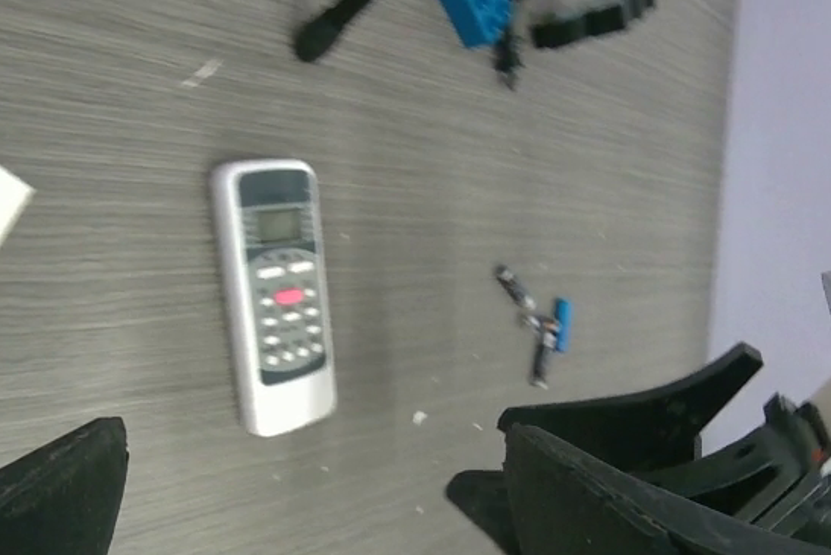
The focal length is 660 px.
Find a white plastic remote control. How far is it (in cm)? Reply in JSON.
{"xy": [265, 187], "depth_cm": 31.1}
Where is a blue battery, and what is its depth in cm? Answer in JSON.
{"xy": [559, 304], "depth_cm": 52.2}
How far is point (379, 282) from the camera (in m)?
0.390
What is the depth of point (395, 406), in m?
0.410
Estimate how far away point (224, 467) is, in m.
0.330
